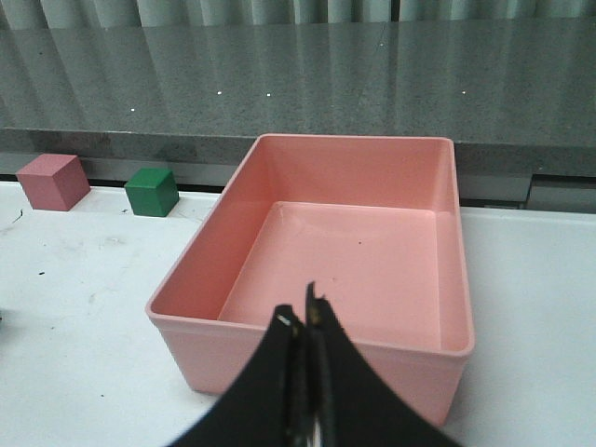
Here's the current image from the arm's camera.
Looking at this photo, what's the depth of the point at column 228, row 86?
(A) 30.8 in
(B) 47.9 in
A
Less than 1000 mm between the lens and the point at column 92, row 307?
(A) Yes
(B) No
A
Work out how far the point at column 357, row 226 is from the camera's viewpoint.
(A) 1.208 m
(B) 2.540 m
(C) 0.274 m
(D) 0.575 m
D
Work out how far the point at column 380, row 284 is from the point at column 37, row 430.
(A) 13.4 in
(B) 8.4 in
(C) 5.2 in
A
